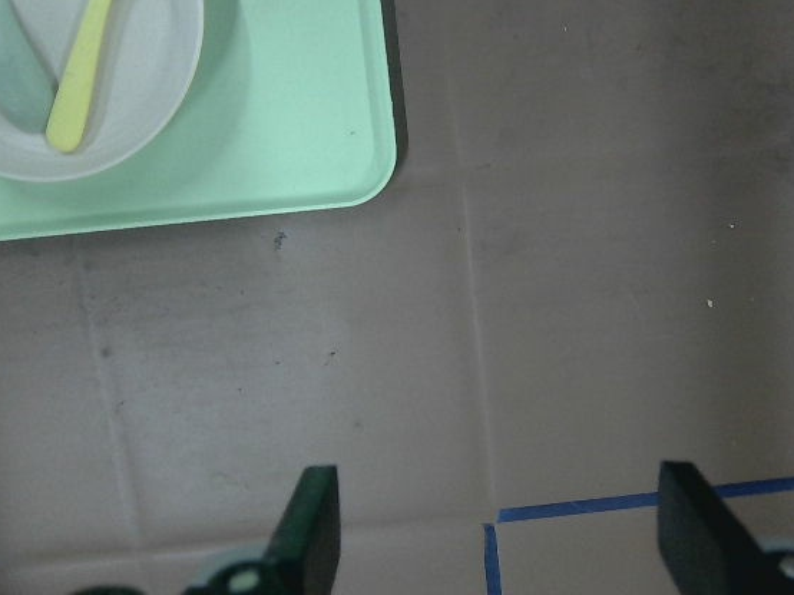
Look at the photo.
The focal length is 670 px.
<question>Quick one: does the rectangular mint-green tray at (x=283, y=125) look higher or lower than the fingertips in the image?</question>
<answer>higher</answer>
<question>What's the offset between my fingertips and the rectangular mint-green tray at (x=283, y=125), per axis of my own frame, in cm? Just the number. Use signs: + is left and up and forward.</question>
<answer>[+12, +11, +26]</answer>
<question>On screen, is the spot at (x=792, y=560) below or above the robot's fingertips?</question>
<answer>below</answer>
